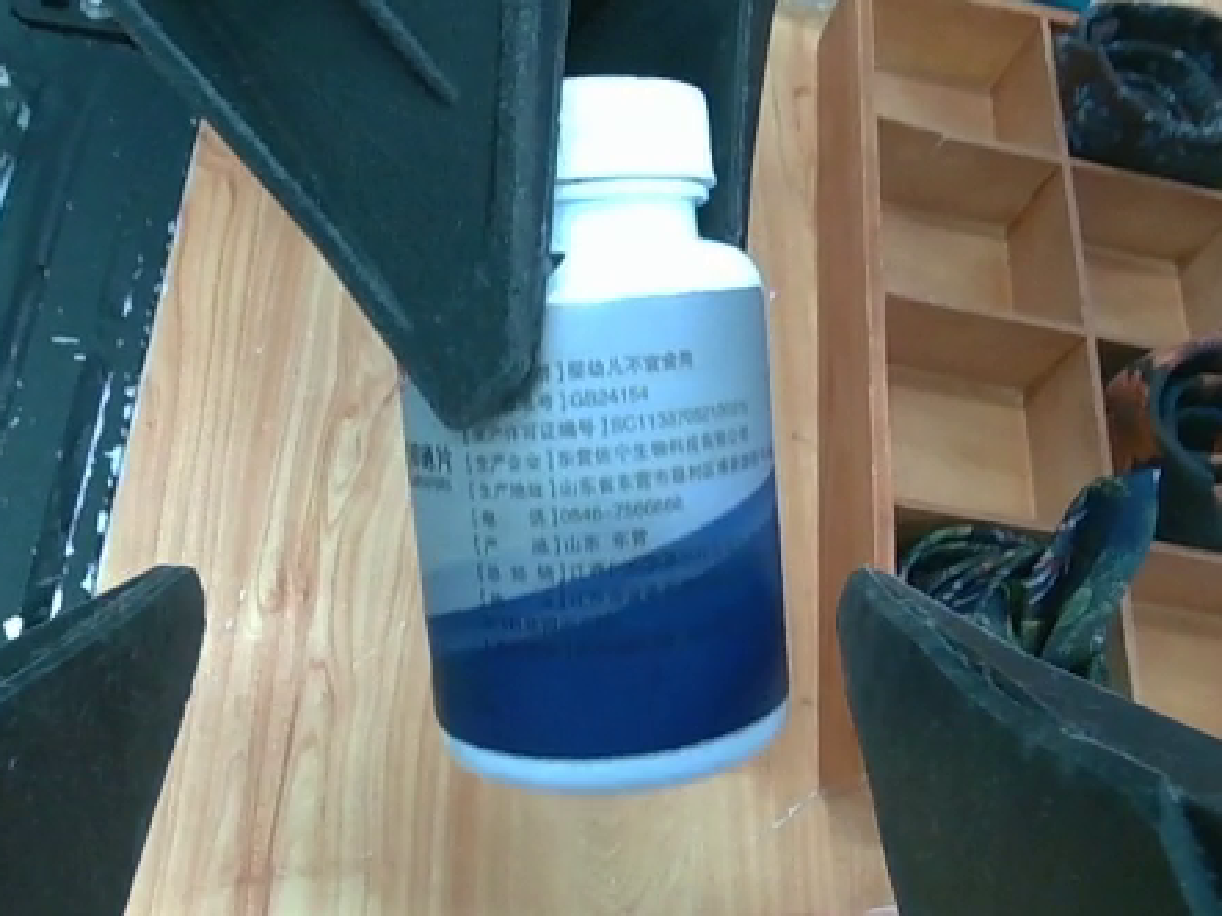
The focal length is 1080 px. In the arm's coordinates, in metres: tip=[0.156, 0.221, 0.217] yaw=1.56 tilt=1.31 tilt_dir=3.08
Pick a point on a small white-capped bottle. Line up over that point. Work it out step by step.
Small white-capped bottle: at (599, 525)
Going straight down, the gripper lands at: (516, 597)
Gap right in the image ≈ 0.005 m
Gap up in the image ≈ 0.000 m
Image right, in the arm's axes = (cos(yaw), sin(yaw)) = (cos(1.56), sin(1.56)) = (0.011, 1.000)
Image up, in the arm's axes = (-sin(yaw), cos(yaw)) = (-1.000, 0.011)
Move = gap right × image right + gap up × image up = 0.005 × (0.011, 1.000) + 0.000 × (-1.000, 0.011) = (0.000, 0.005) m
Target = tip + move = (0.156, 0.221) + (0.000, 0.005) = (0.156, 0.226) m
Length of the move = √(0.000² + 0.005²) = 0.005 m
Lined up before moving (within 0.02 m)? 0.005 < 0.02, so yes
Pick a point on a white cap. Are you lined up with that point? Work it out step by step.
White cap: at (622, 125)
Going straight down, the gripper lands at: (516, 597)
Gap right in the image ≈ 0.004 m
Gap up in the image ≈ 0.043 m
Image right, in the arm's axes = (cos(yaw), sin(yaw)) = (cos(1.56), sin(1.56)) = (0.011, 1.000)
Image up, in the arm's axes = (-sin(yaw), cos(yaw)) = (-1.000, 0.011)
Move = gap right × image right + gap up × image up = 0.004 × (0.011, 1.000) + 0.043 × (-1.000, 0.011) = (-0.043, 0.004) m
Target = tip + move = (0.156, 0.221) + (-0.043, 0.004) = (0.113, 0.225) m
Length of the move = √((-0.043)² + 0.004²) = 0.043 m
Lined up (within 0.02 m)? 0.043 ≥ 0.02, so no
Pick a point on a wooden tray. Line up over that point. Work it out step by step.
Wooden tray: at (1002, 269)
Going straight down, the gripper lands at: (516, 597)
Gap right in the image ≈ 0.242 m
Gap up in the image ≈ 0.225 m
Image right, in the arm's axes = (cos(yaw), sin(yaw)) = (cos(1.56), sin(1.56)) = (0.011, 1.000)
Image up, in the arm's axes = (-sin(yaw), cos(yaw)) = (-1.000, 0.011)
Move = gap right × image right + gap up × image up = 0.242 × (0.011, 1.000) + 0.225 × (-1.000, 0.011) = (-0.222, 0.244) m
Target = tip + move = (0.156, 0.221) + (-0.222, 0.244) = (-0.066, 0.465) m
Length of the move = √((-0.222)² + 0.244²) = 0.330 m
Lined up before moving (within 0.02 m)? 0.330 ≥ 0.02, so no
